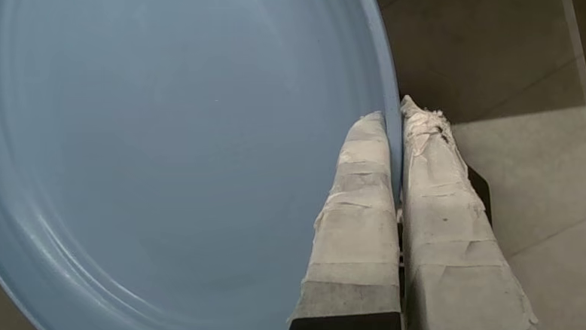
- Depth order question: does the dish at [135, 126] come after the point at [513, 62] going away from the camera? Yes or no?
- no
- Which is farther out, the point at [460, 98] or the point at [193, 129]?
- the point at [460, 98]
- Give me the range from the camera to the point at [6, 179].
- I'd estimate 0.211 meters.
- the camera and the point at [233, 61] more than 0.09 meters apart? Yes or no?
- yes
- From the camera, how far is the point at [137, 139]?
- 0.190 meters or so.
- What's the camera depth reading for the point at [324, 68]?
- That's 0.148 meters.
